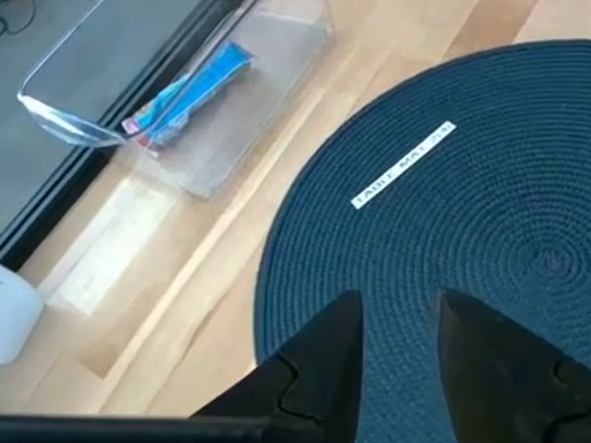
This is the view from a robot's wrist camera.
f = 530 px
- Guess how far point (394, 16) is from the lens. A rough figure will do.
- 47 cm
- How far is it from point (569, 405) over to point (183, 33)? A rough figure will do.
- 53 cm
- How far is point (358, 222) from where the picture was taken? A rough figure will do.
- 36 cm
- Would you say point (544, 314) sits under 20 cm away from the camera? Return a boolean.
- false
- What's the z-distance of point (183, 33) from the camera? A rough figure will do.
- 52 cm
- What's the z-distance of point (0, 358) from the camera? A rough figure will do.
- 39 cm
